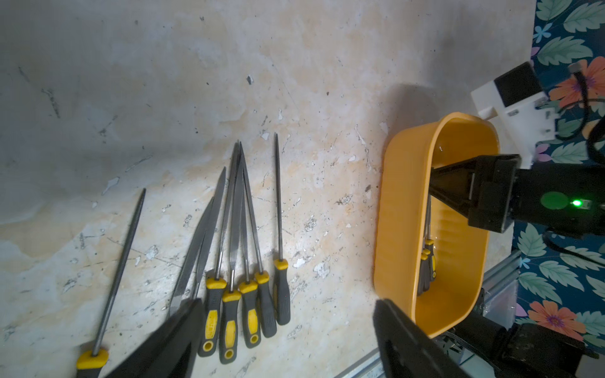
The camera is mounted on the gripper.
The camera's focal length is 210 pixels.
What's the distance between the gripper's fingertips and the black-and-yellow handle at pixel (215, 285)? 113 mm
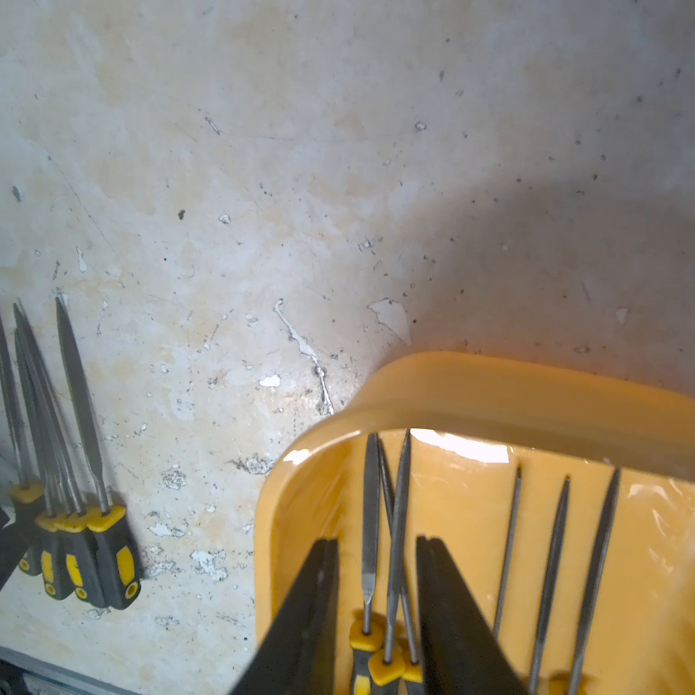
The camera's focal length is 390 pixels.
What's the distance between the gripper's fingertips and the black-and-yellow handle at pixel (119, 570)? 209 mm
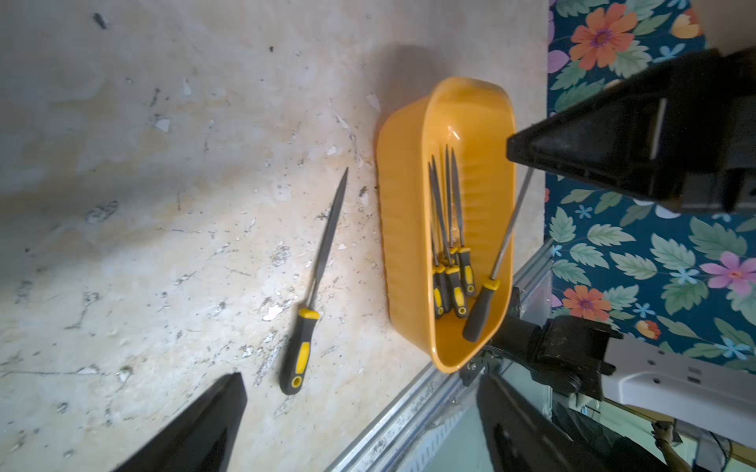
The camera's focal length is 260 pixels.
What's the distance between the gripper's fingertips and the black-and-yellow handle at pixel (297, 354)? 126 mm
